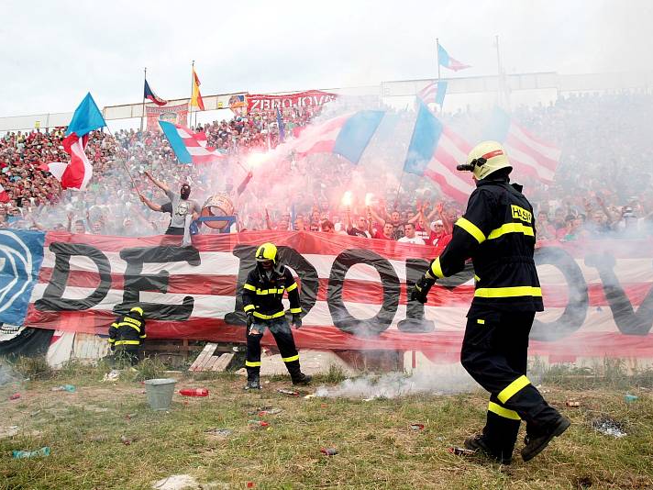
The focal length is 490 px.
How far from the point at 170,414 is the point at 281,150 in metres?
10.2

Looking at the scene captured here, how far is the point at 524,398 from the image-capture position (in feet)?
10.3

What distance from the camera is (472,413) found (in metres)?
4.55

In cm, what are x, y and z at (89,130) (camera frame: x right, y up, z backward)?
(-456, 220, -962)

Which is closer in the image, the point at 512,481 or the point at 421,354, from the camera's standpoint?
the point at 512,481

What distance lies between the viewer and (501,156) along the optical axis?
3580mm

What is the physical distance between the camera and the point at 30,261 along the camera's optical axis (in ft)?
27.1

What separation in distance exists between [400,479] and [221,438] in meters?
1.62

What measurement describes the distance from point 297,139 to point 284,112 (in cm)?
982

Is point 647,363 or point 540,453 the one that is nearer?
point 540,453

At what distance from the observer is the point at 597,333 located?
624cm

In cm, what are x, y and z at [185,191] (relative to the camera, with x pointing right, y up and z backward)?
(-232, 89, -822)

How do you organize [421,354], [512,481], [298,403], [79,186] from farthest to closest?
[79,186], [421,354], [298,403], [512,481]

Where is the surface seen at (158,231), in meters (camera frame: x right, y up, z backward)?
(-3.50, 0.28, -10.38)

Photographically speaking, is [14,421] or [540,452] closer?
[540,452]

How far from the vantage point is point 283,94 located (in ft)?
74.9

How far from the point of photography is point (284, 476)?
10.4 ft

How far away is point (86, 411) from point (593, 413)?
491 centimetres

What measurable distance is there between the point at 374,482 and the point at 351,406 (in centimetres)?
204

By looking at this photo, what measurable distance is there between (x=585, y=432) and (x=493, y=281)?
167 centimetres

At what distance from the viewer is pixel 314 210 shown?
32.6ft

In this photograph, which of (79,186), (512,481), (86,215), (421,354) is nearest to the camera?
(512,481)

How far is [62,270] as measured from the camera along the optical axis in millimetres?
8152
